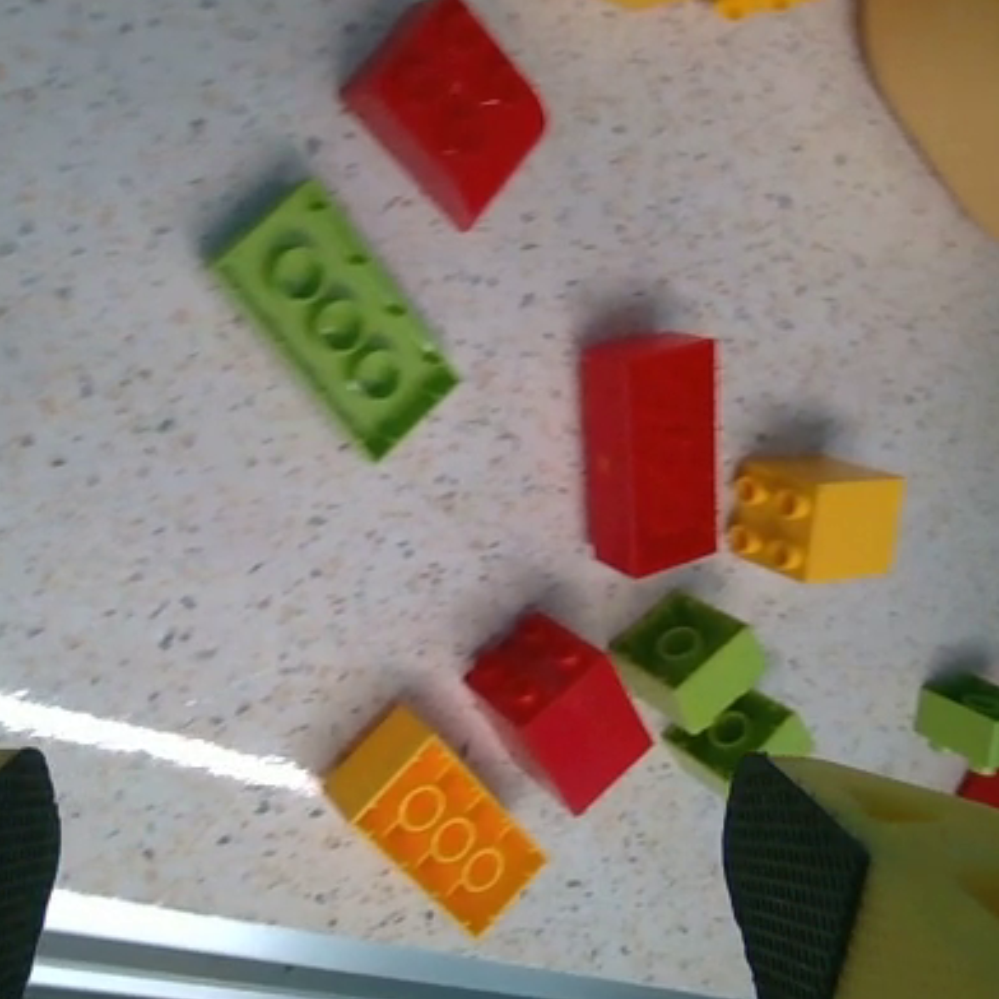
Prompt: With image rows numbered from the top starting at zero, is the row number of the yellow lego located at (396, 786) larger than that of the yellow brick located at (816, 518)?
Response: yes

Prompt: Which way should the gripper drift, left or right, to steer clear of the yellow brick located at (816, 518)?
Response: left

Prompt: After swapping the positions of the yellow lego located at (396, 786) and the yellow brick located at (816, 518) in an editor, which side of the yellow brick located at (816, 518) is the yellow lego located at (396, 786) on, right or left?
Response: right

